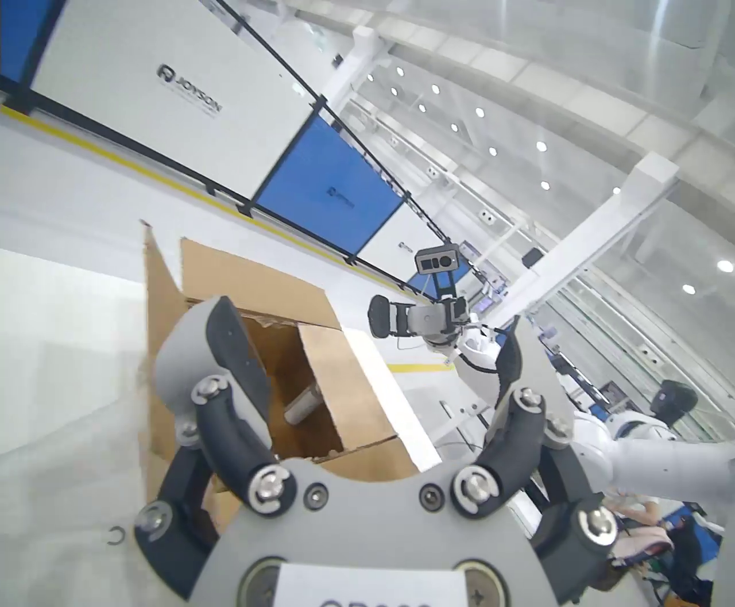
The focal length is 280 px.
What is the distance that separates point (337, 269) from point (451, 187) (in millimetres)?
4496

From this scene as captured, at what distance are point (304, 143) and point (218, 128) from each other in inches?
26.14

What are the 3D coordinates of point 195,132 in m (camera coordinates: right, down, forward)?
(-1.290, -1.226, 1.884)

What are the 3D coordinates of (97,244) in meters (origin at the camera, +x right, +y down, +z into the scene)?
(-1.271, -0.273, 1.183)

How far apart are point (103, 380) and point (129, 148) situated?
7.339ft

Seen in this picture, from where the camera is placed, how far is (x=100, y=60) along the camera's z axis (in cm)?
137.2

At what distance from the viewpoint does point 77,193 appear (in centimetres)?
126.6

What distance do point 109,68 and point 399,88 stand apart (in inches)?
264.47

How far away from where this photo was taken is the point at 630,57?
10.041 feet

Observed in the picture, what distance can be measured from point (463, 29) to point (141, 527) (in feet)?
22.85

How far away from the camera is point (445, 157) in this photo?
6374 millimetres

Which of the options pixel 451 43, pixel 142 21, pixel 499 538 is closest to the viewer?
pixel 499 538

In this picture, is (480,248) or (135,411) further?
(480,248)

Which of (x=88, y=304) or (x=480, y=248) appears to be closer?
(x=88, y=304)

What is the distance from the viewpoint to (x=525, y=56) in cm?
418.8

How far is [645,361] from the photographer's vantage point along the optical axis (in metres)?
5.18

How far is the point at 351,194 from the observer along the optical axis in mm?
2911

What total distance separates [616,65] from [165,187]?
216.85 inches

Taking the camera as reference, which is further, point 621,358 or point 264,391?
point 621,358

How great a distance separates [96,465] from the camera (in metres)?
0.29

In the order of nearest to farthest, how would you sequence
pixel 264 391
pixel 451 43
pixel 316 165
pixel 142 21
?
pixel 264 391 < pixel 142 21 < pixel 316 165 < pixel 451 43

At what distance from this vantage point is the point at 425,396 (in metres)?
2.53

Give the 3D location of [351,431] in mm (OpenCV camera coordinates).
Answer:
(-34, 185, 395)
